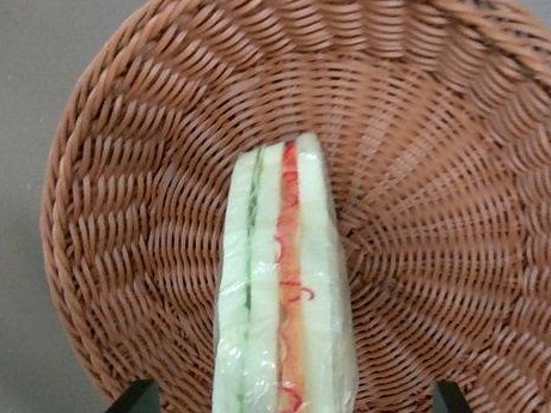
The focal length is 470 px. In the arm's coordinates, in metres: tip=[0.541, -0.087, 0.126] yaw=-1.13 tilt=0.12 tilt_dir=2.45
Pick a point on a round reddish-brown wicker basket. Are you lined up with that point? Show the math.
Round reddish-brown wicker basket: pixel (510, 162)
Spot straight below the gripper: (306, 368)
Error right in the picture ≈ 0.096 m
Error up in the picture ≈ 0.072 m
Picture right, in the arm's axes = (cos(yaw), sin(yaw)) = (cos(-1.13), sin(-1.13)) = (0.427, -0.904)
Picture up, in the arm's axes = (-sin(yaw), cos(yaw)) = (0.904, 0.427)
Move = error right · picture right + error up · picture up = 0.096 · (0.427, -0.904) + 0.072 · (0.904, 0.427) = (0.106, -0.056) m
Goal = tip + move = (0.541, -0.087) + (0.106, -0.056) = (0.647, -0.143) m
Distance to move = √(0.106² + (-0.056)²) = 0.120 m
Lined up (within 0.02 m)? 0.120 ≥ 0.02, so no
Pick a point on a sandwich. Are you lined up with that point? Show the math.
Sandwich: pixel (281, 311)
Spot straight below the gripper: (306, 368)
Error right in the picture ≈ -0.013 m
Error up in the picture ≈ 0.016 m
Picture right, in the arm's axes = (cos(yaw), sin(yaw)) = (cos(-1.13), sin(-1.13)) = (0.427, -0.904)
Picture up, in the arm's axes = (-sin(yaw), cos(yaw)) = (0.904, 0.427)
Move = error right · picture right + error up · picture up = -0.013 · (0.427, -0.904) + 0.016 · (0.904, 0.427) = (0.009, 0.019) m
Goal = tip + move = (0.541, -0.087) + (0.009, 0.019) = (0.550, -0.068) m
Distance to move = √(0.009² + 0.019²) = 0.021 m
Lined up (within 0.02 m)? 0.021 ≥ 0.02, so no
